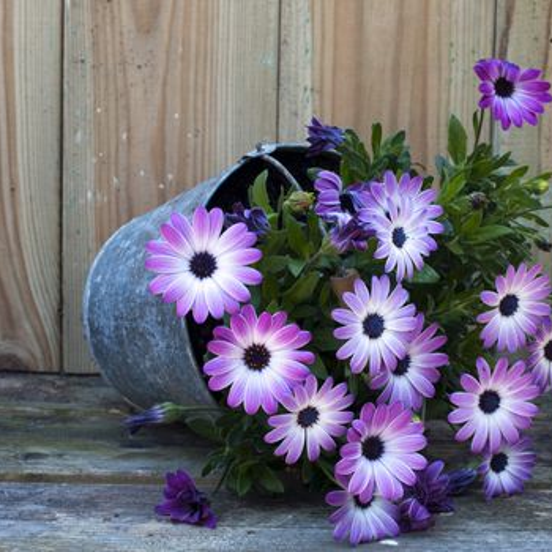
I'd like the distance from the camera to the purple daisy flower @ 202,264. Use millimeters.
about 871 mm

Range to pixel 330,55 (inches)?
about 45.9 in

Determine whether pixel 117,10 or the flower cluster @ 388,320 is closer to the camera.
the flower cluster @ 388,320

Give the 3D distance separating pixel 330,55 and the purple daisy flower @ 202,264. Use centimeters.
about 33.0 cm

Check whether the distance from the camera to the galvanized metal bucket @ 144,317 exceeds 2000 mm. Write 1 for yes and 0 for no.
0

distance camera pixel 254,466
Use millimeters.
about 925 mm

